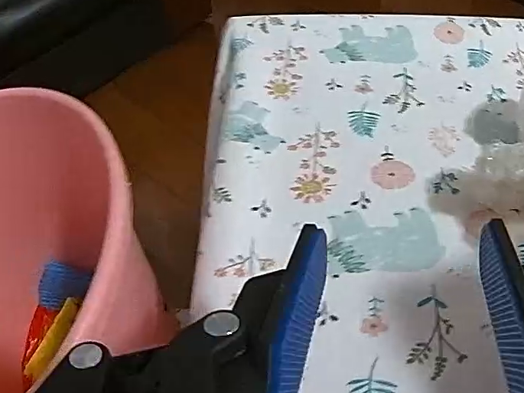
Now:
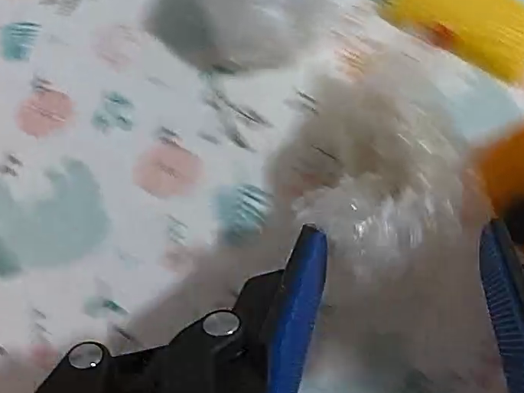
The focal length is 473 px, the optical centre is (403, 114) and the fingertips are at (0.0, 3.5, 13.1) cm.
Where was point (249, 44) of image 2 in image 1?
out of view
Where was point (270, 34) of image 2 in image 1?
out of view
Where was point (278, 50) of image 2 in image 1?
out of view
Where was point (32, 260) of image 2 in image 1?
[382, 266]
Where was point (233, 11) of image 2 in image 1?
out of view
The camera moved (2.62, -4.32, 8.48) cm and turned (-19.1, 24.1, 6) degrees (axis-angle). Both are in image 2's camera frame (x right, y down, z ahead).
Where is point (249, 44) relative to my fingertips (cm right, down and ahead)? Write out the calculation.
In image 1: out of view, so can't triangulate
Estimated depth: about 17.4 cm
Right of the camera: about -5.9 cm
Down from the camera: about -2.7 cm
From the fingertips = (right, down, depth) - fingertips = (-5.9, -2.7, 17.4) - (0.0, 3.5, 13.1) = (-5.9, -6.2, 4.3) cm
Between the fingers? no
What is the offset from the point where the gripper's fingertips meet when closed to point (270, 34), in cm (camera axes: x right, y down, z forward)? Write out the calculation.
In image 1: out of view, so can't triangulate
Estimated depth: about 17.3 cm
Right of the camera: about -5.1 cm
Down from the camera: about -3.0 cm
From the fingertips = (right, down, depth) - fingertips = (-5.1, -3.0, 17.3) - (0.0, 3.5, 13.1) = (-5.1, -6.5, 4.2) cm
Between the fingers? no
